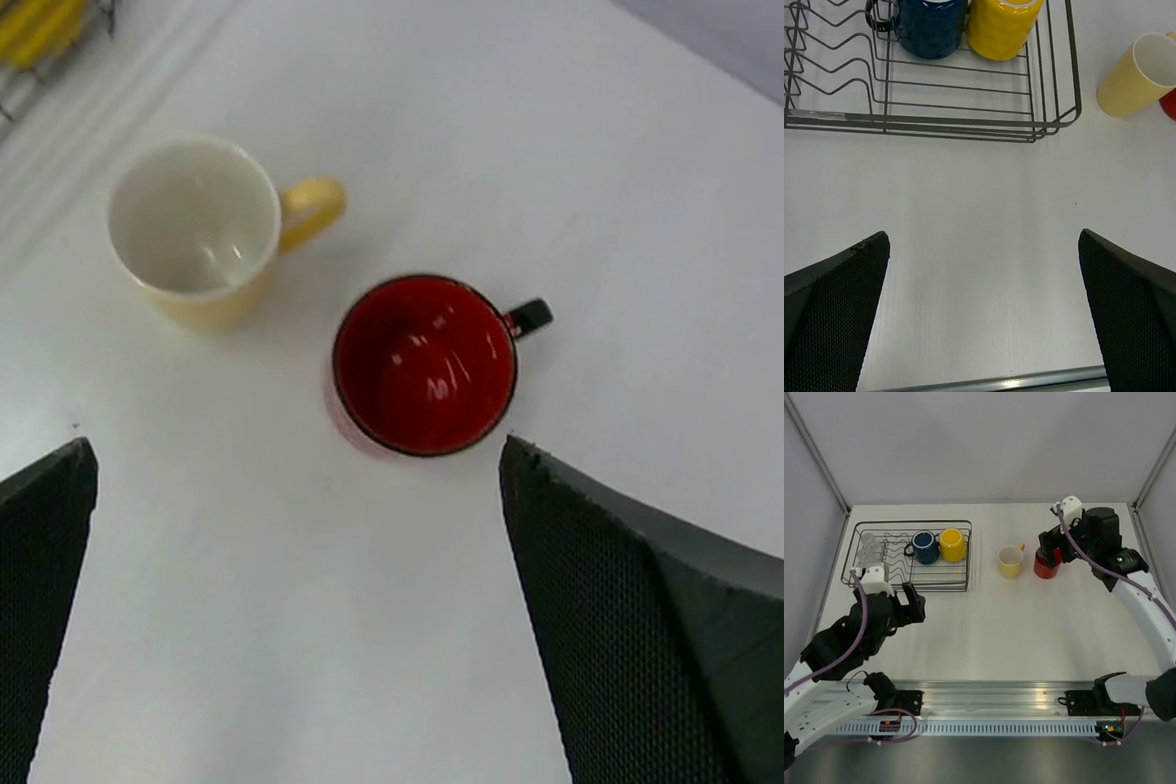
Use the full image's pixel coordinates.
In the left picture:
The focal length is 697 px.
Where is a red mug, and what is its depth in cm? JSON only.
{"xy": [425, 365], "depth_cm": 38.6}
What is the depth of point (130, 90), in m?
0.43
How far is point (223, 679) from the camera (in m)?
0.37
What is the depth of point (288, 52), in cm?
44.3
